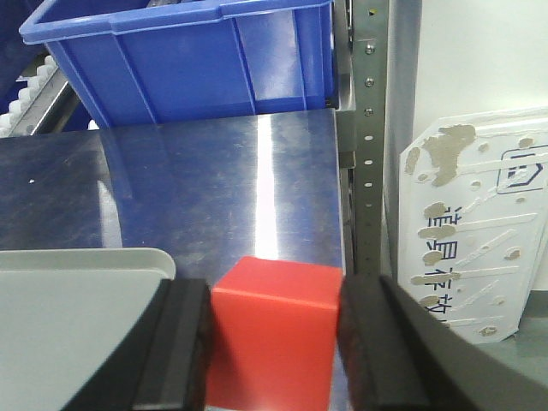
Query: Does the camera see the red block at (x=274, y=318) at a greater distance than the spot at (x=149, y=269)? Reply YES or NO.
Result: NO.
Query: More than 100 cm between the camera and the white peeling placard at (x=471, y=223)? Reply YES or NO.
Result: NO.
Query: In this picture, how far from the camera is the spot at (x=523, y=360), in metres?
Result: Roughly 1.019 m.
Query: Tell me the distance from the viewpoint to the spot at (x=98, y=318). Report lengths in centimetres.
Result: Roughly 32.0 cm.
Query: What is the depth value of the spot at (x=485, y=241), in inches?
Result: Roughly 34.1 in.
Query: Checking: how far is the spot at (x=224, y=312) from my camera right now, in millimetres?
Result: Roughly 107 mm.
